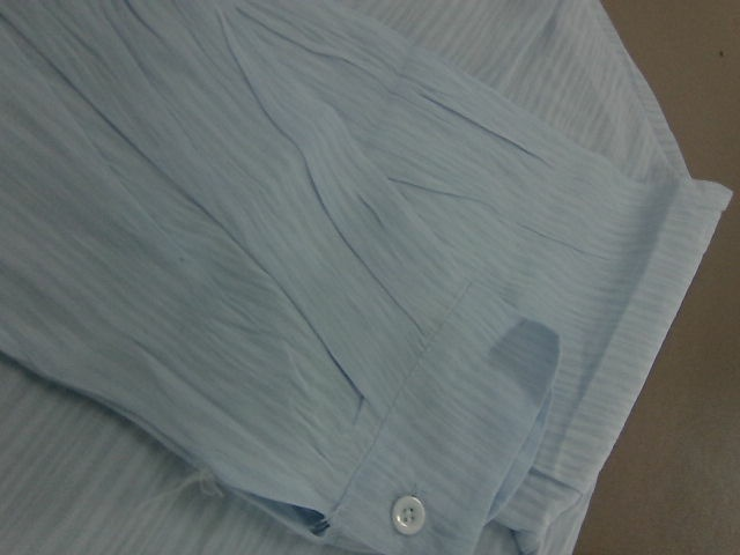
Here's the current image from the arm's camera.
Q: I'm wondering how far the surface at [54, 95] is from the surface at [718, 457]. Reply in plain English.
A: They're about 34.7 centimetres apart.
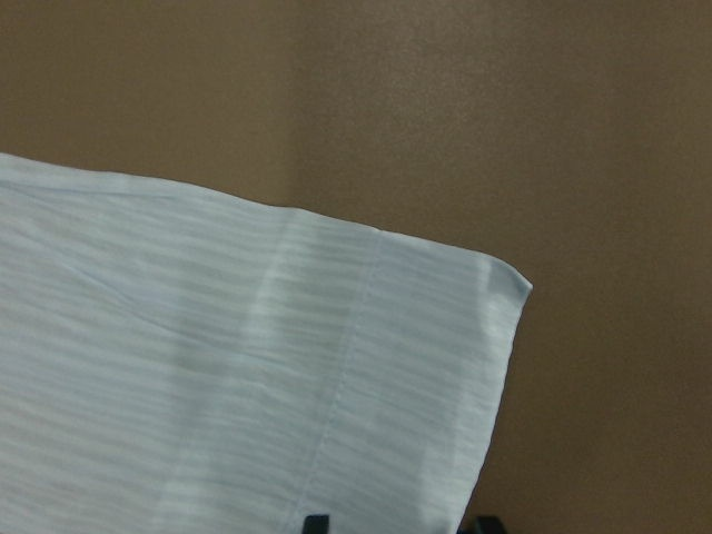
Q: I'm wondering how far the surface at [204, 122] is from the surface at [565, 176]. Reply in plain English.
A: They're about 11.7 centimetres apart.
